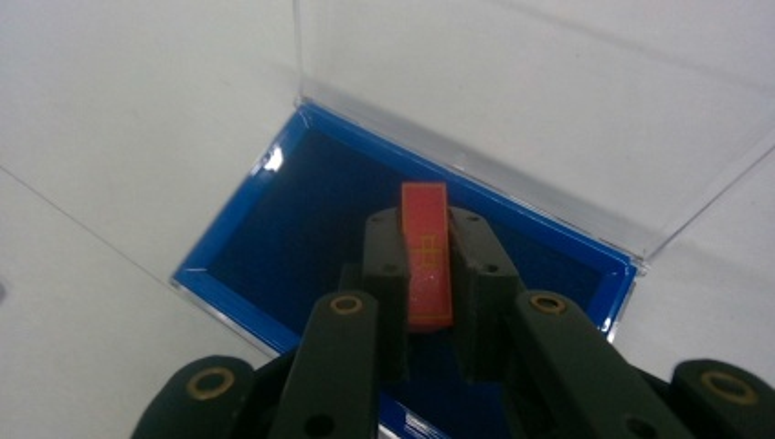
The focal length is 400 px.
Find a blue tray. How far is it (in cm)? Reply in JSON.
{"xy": [260, 269], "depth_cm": 13.7}
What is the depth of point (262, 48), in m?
0.191
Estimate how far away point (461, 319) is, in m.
0.081
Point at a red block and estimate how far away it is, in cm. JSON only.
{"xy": [423, 196], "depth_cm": 9.8}
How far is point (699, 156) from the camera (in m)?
0.152
